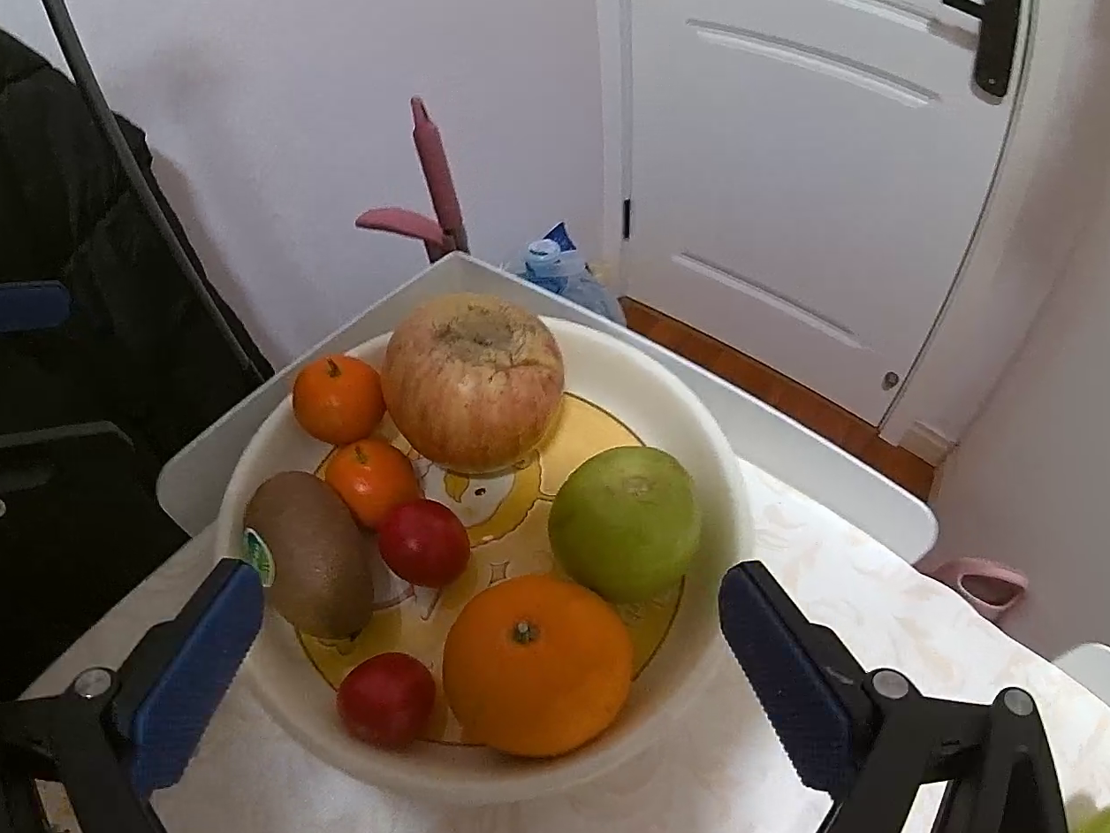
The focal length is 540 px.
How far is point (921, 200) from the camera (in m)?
0.667
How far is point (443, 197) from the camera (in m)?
0.409
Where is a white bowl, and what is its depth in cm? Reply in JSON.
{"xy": [605, 373], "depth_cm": 23.2}
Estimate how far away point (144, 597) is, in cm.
20.5
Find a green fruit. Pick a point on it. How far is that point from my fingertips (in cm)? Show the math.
Where the fingertips would meet: pixel (490, 561), depth ≈ 12.9 cm
Green fruit: pixel (625, 521), depth ≈ 15.9 cm
Ahead = object depth - fingertip depth = 15.9 - 12.9 = 3.0 cm
Right of the fingertips ≈ 4.1 cm
Down from the fingertips ≈ -0.3 cm
Total distance = sqrt(ahead^2 + right^2 + down^2) = sqrt(3.0^2 + 4.1^2 + (-0.3)^2) = 5.1 cm
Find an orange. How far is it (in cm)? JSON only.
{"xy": [536, 661], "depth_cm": 13.4}
